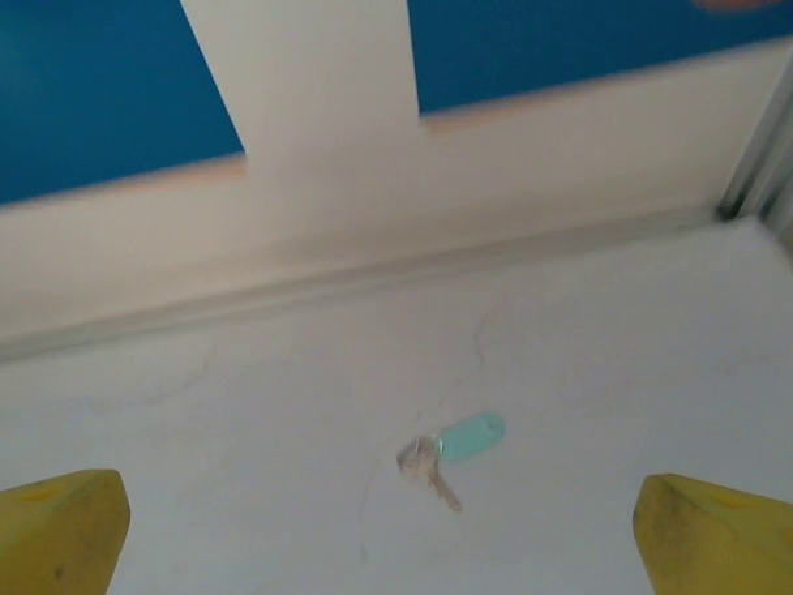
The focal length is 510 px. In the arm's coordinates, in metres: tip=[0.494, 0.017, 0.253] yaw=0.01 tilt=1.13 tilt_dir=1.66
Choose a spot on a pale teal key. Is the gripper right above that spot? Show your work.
Pale teal key: pixel (472, 436)
Going straight down, the gripper lands: below the image
Gap right in the image ~ 0.026 m
Gap up in the image ~ 0.116 m
Image right, in the arm's axes = (cos(yaw), sin(yaw)) = (cos(0.01), sin(0.01)) = (1.000, 0.010)
Image up, in the arm's axes = (-sin(yaw), cos(yaw)) = (-0.010, 1.000)
Move = gap right * image right + gap up * image up = 0.026 * (1.000, 0.010) + 0.116 * (-0.010, 1.000) = (0.025, 0.116) m
New position = tip + move = (0.494, 0.017) + (0.025, 0.116) = (0.519, 0.133) m
Length of the move = sqrt(0.025**2 + 0.116**2) = 0.119 m
Lined up (within 0.02 m)? 0.119 >= 0.02, so no
